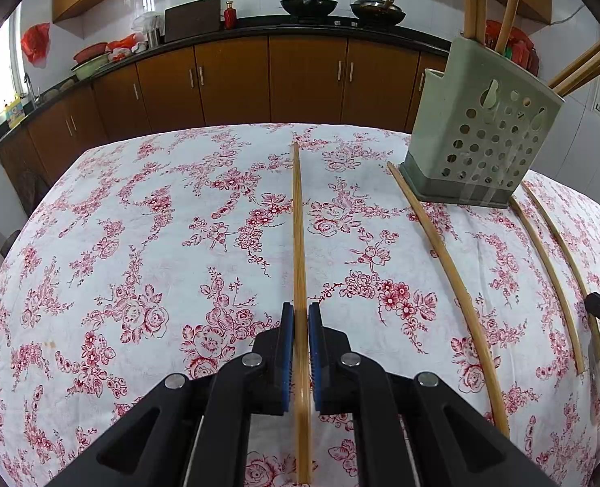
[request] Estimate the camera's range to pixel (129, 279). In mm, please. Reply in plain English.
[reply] Pixel (129, 279) lies at roughly 140 mm from the camera.
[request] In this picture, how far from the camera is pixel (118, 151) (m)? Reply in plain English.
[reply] The distance between the lens and pixel (118, 151) is 0.265 m.
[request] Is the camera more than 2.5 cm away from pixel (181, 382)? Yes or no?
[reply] Yes
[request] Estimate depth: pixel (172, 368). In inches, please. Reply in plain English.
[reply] The distance between the lens and pixel (172, 368) is 4.2 in.
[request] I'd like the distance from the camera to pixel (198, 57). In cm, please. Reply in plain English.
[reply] From where the picture was taken, pixel (198, 57) is about 93.7 cm away.
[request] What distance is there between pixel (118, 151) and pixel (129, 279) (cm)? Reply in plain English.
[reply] The real-world distance between pixel (118, 151) and pixel (129, 279) is approximately 24.2 cm.
